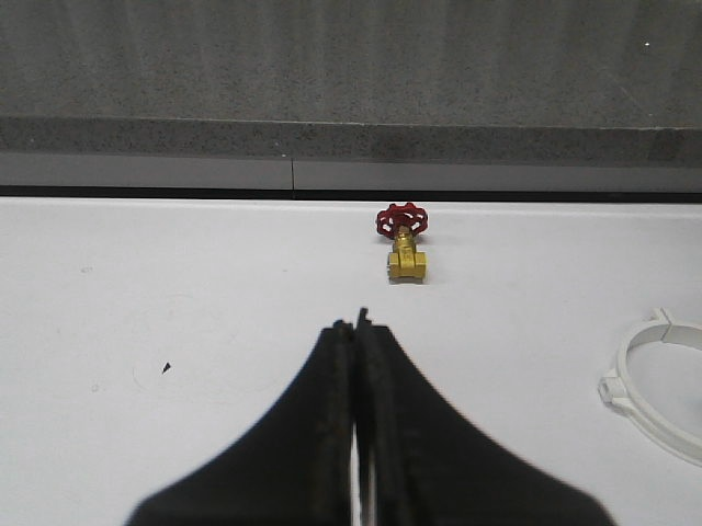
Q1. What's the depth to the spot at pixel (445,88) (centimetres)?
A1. About 60.8cm.

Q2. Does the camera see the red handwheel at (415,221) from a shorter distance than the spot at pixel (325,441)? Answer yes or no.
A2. No.

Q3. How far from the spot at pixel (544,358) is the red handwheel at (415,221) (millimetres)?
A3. About 173mm.

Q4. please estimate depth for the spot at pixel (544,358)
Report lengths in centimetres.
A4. About 43.5cm.

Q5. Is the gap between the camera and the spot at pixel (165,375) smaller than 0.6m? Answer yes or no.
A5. Yes.

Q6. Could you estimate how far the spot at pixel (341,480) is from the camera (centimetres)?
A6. About 6.4cm.

